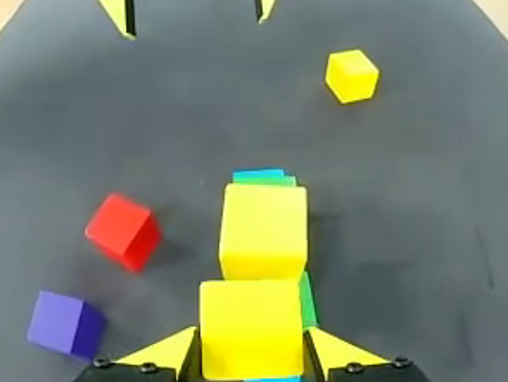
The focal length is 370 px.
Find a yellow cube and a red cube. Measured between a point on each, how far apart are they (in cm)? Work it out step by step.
Yellow cube: pixel (251, 325), depth: about 10.0 cm
Red cube: pixel (125, 230), depth: about 19.1 cm
Difference in the image plane: about 7.5 cm
Depth difference = 19.1 - 10.0 = 9.1 cm
Distance = sqrt(difference in the image plane^2 + depth difference^2) = sqrt(7.5^2 + 9.1^2) = 11.8 cm
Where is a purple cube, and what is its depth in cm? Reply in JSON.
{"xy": [68, 325], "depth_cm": 16.0}
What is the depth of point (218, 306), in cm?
10.5
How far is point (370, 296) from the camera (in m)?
0.20
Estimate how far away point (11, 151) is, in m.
0.26
